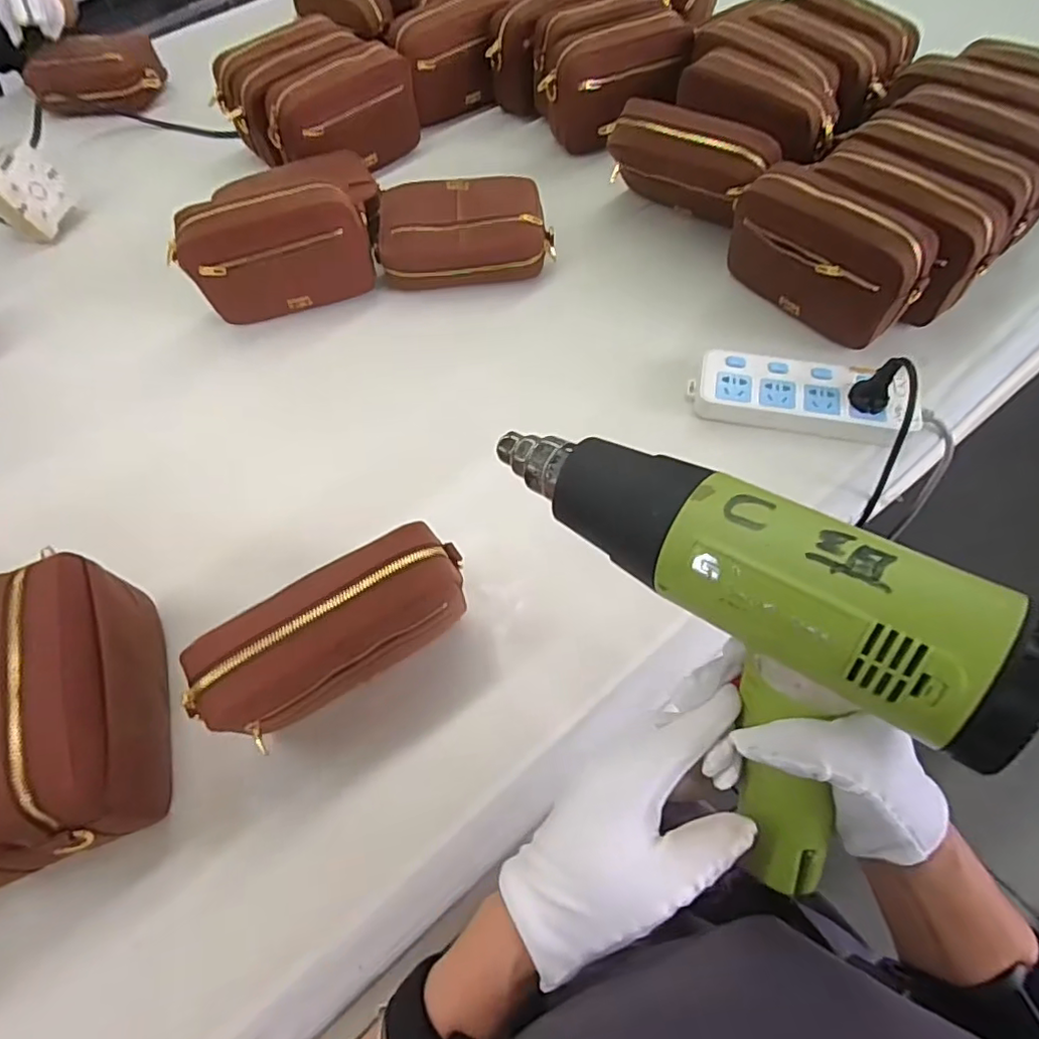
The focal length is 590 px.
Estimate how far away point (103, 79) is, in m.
0.91
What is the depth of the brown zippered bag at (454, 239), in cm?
70.6
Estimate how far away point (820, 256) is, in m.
0.57
